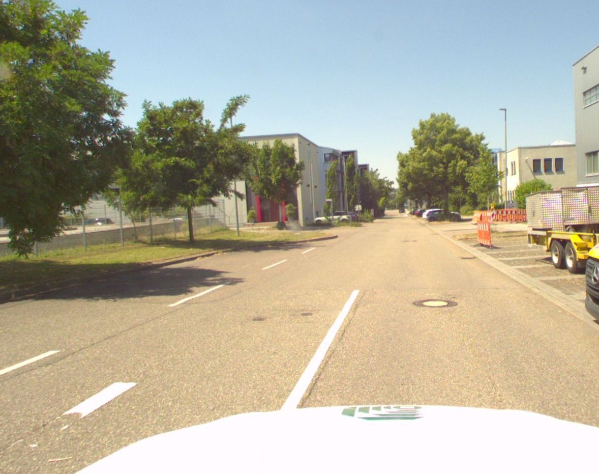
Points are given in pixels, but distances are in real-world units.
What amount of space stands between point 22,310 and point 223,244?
51.7 feet

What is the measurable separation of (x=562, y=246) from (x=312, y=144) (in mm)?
49828

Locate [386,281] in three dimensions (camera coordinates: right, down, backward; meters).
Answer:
(2.15, 1.04, -11.65)

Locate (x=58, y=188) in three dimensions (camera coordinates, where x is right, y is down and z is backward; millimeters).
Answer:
(-5097, -1059, -11642)

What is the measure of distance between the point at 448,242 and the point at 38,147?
19.2 metres

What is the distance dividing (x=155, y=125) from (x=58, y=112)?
13.1 metres

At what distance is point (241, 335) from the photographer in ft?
22.2

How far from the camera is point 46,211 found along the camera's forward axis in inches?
433

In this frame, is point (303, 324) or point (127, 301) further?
point (127, 301)

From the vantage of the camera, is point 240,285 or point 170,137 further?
point 170,137

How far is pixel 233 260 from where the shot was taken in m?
18.6

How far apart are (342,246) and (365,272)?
35.7 feet

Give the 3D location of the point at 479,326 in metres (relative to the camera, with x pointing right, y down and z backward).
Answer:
(2.57, 1.24, -6.70)

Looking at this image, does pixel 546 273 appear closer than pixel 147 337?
No

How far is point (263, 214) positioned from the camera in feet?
176

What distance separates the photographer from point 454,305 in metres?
8.34

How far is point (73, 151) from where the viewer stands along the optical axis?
1200 centimetres

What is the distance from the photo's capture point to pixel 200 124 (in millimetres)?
25071

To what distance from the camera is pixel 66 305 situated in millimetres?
9771

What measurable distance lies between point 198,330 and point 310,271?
23.8ft

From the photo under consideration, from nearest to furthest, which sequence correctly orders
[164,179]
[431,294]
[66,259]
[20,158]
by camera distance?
[431,294] → [20,158] → [66,259] → [164,179]

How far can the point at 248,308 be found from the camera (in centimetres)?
893

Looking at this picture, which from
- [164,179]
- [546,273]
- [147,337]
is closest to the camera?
[147,337]
